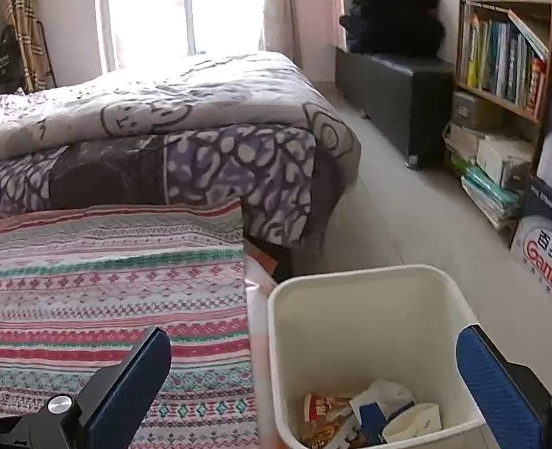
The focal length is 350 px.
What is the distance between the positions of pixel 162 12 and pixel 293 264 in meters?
2.38

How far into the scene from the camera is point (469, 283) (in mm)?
733

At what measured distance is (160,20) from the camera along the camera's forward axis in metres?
2.27

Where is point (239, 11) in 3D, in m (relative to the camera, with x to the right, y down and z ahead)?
(-0.310, -1.566, 2.259)

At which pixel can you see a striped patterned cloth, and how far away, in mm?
(88, 295), 410 mm

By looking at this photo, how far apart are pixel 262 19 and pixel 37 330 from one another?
237.3 centimetres

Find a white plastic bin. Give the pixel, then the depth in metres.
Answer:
[373,317], 0.435 metres

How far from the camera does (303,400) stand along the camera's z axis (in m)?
0.49

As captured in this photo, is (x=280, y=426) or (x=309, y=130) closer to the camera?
(x=280, y=426)

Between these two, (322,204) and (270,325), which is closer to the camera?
(270,325)

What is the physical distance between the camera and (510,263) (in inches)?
30.35

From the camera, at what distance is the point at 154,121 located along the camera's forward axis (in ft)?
2.15

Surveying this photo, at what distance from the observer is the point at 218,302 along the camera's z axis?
39.3cm

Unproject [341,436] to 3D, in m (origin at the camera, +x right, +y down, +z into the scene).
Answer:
(0.083, 0.292, 0.417)

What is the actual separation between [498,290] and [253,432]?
0.70 meters

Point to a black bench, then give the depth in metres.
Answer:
[396,89], 1.236 metres

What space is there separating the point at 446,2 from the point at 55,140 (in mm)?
1787

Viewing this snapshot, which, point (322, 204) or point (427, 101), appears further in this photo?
point (427, 101)

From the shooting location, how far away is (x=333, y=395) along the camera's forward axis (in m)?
0.51

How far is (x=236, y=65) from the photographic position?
51.47 inches
